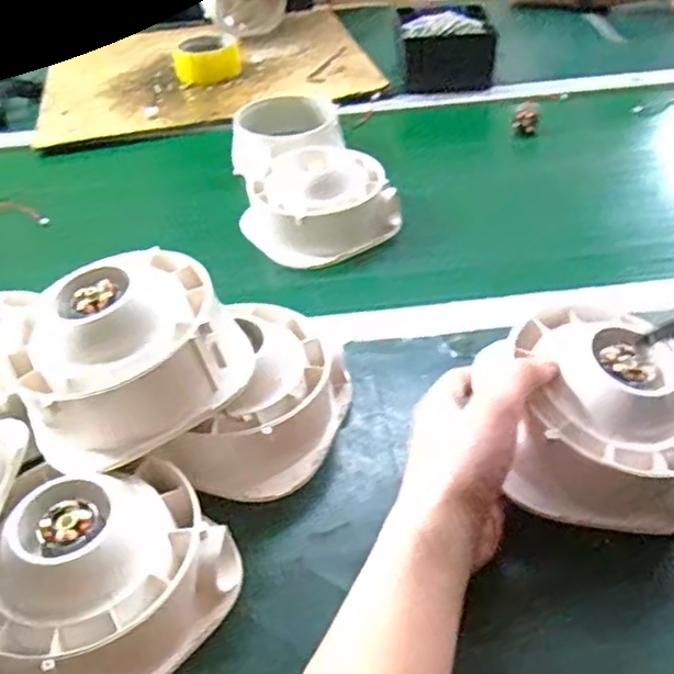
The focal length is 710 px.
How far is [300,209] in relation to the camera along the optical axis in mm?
647

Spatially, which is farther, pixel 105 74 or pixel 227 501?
pixel 105 74

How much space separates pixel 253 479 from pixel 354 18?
995mm

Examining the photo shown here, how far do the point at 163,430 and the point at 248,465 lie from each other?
0.069 m

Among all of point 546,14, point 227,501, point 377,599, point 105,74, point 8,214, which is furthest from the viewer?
point 546,14

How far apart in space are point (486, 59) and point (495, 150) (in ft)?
0.442

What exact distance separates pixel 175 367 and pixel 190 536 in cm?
9.4

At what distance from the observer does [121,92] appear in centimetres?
97.6

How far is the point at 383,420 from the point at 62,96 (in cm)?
75.3

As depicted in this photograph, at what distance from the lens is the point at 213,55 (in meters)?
0.958

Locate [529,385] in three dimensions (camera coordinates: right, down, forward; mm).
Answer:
(103, 26, 383)

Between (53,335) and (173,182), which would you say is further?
(173,182)

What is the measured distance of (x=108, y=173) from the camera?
80.6 centimetres

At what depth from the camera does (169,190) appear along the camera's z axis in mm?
781

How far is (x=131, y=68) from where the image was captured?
1.038 metres

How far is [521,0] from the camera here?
3.882 feet

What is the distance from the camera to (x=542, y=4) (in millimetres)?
1175

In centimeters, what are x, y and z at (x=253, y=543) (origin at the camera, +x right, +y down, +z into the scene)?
(-5.1, 12.7, 43.6)

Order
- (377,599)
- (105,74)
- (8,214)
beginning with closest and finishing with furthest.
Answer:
(377,599) < (8,214) < (105,74)

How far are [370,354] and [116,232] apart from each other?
32.7 centimetres

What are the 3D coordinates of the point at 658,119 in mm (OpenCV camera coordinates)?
(372, -253, 826)

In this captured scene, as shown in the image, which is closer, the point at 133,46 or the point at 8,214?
the point at 8,214

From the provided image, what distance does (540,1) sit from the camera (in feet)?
3.842
